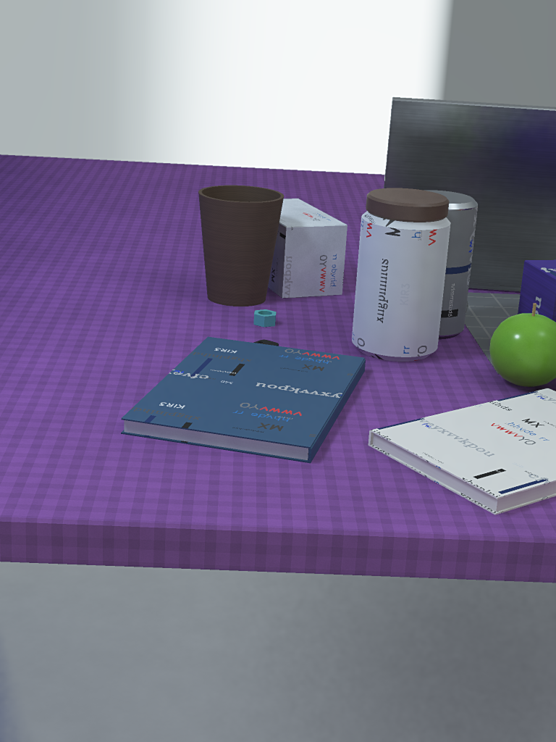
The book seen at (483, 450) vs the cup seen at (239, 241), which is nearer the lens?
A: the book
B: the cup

A

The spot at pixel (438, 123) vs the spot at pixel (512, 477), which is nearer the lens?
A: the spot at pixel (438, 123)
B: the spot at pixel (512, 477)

B

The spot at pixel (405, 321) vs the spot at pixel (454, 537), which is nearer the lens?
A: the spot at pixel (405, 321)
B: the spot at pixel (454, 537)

B

